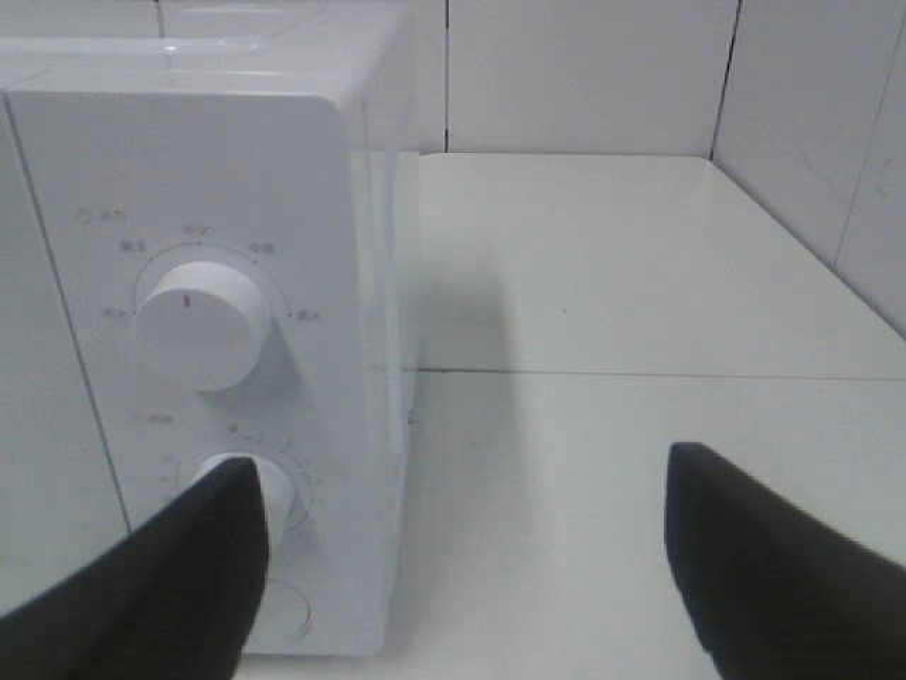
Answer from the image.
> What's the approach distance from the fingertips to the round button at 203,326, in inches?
3.6in ahead.
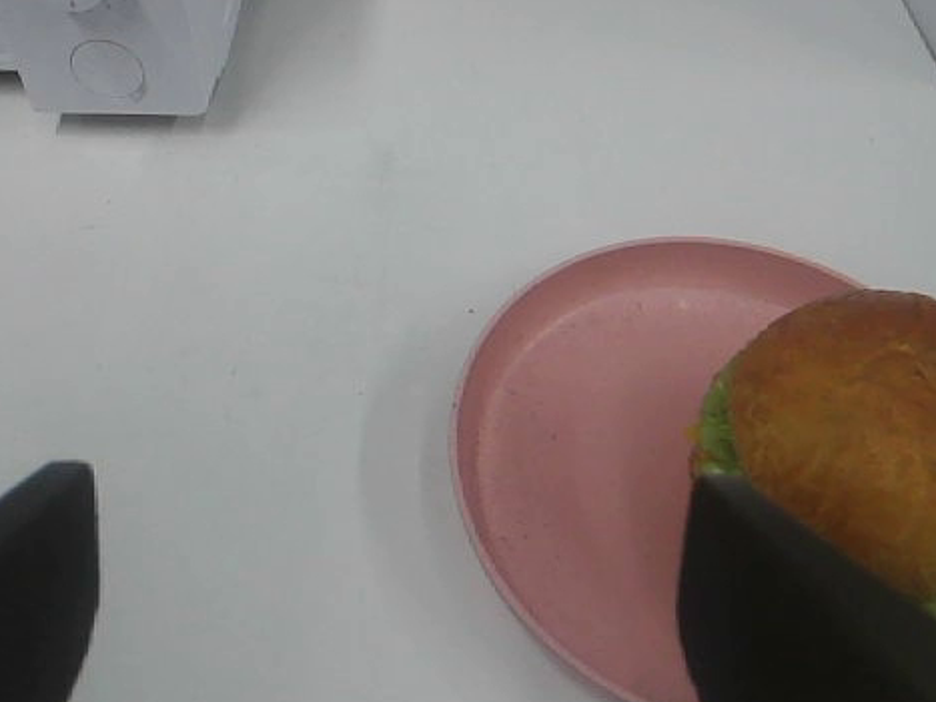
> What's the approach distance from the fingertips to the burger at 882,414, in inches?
6.3in ahead.
